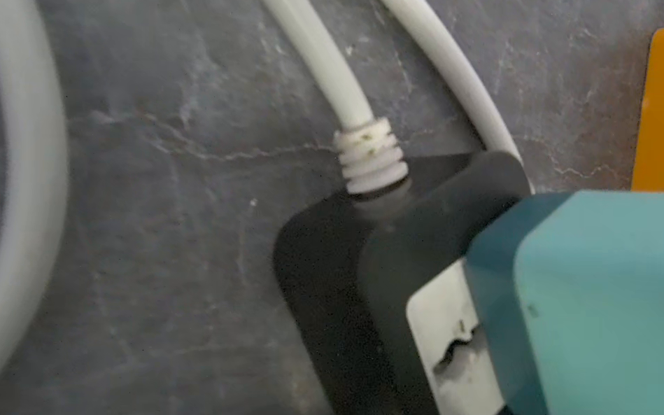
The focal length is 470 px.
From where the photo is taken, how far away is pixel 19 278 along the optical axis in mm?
70

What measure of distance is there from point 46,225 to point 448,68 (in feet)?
0.299

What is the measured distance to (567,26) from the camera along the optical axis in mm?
154

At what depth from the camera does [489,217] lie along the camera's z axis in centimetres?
9.1

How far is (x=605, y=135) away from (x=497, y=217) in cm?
10.6

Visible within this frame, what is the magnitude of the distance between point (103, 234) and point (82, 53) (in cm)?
2.8

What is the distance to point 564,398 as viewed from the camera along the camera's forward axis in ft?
0.250

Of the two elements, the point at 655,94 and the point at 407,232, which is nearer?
the point at 407,232

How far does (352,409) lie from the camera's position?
9.9 cm

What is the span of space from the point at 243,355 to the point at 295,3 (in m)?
0.064

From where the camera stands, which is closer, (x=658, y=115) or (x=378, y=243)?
(x=378, y=243)

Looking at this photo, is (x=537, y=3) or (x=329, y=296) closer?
(x=329, y=296)

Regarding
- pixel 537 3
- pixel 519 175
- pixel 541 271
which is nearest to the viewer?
pixel 541 271

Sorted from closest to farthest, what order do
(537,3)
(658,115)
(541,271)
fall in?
1. (541,271)
2. (537,3)
3. (658,115)

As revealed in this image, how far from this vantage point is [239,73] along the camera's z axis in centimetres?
9.9

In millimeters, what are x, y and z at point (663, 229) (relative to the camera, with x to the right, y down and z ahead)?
(48, 3, 63)

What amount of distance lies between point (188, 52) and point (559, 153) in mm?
119

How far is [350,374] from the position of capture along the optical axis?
0.092 meters

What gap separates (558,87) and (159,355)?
139 millimetres

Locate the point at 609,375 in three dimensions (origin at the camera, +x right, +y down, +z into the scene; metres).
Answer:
(0.043, 0.024, 0.067)

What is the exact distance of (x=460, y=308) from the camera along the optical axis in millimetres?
87

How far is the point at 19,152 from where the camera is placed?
0.071m

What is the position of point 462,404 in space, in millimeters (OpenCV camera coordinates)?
(26, 36, 88)
